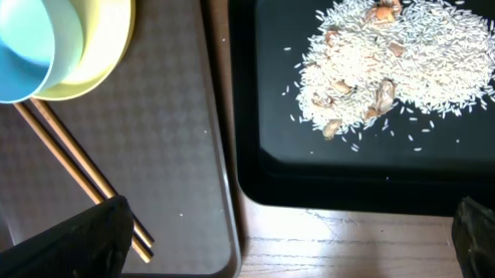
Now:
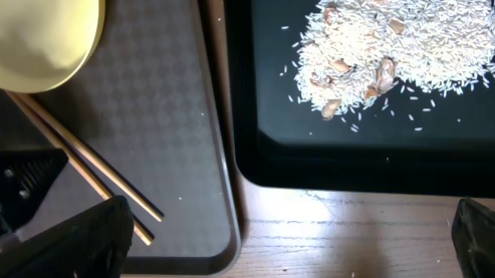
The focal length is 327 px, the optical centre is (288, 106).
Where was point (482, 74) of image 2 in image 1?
[480, 96]
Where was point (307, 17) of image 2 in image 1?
[309, 39]
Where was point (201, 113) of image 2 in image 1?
[204, 131]
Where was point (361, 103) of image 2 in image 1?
[362, 123]
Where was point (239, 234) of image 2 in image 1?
[239, 251]
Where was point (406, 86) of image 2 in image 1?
[405, 107]
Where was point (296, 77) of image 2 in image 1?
[298, 97]
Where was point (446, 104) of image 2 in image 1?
[444, 125]
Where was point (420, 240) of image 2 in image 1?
[420, 260]
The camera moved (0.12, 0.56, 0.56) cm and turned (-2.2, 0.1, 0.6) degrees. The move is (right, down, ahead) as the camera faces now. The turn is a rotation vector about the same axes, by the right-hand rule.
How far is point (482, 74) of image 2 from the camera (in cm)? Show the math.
Match in image 1: (480, 96)
Lens distortion: small
Without the rotation = (480, 96) rotated by (2.2, -0.1, -0.6) degrees = (479, 81)
Parallax in y = 81 - 74 = 7 px, too small to triangulate
Estimated depth ~ 25.5 cm
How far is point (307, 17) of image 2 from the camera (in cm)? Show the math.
Match in image 1: (309, 39)
Lens distortion: small
Without the rotation = (309, 39) rotated by (2.2, -0.1, -0.6) degrees = (308, 26)
Parallax in y = 26 - 17 = 9 px, too small to triangulate
Estimated depth ~ 26.7 cm
